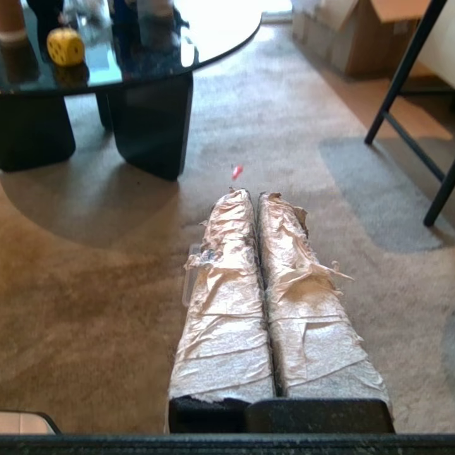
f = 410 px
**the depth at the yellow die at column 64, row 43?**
The depth is 74.3 cm.

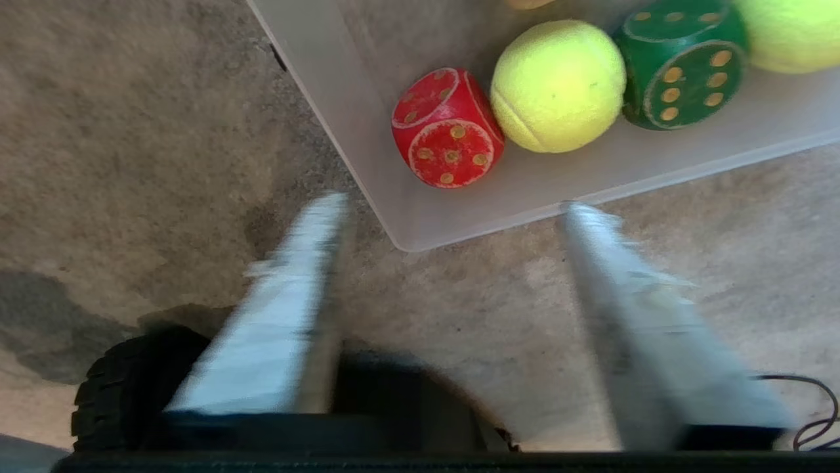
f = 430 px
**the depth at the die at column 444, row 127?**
The depth is 21.9 cm.

